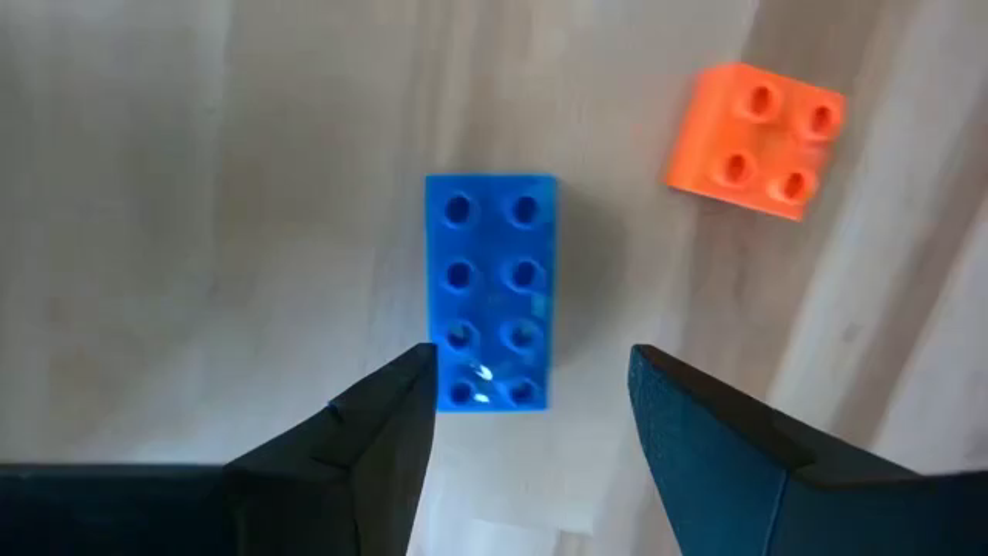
In a selfie-style mirrored version of this photo, is the orange brick near (763,121) on the left side?
Answer: yes
Seen from the wrist camera, if the arm fetches the orange brick near (763,121) and brings it back to the gripper's starting point, is the trip back a move to the left?
Answer: yes
Starting a slow downward pan at the top of the picture, which would a viewer see before the other: the blue eight-stud block near (488,210) or the orange brick near (763,121)?
Answer: the orange brick
Measuring in pixels up from the bottom edge of the photo, is the blue eight-stud block near (488,210) at a lesser height than the orange brick near (763,121)?
Answer: yes
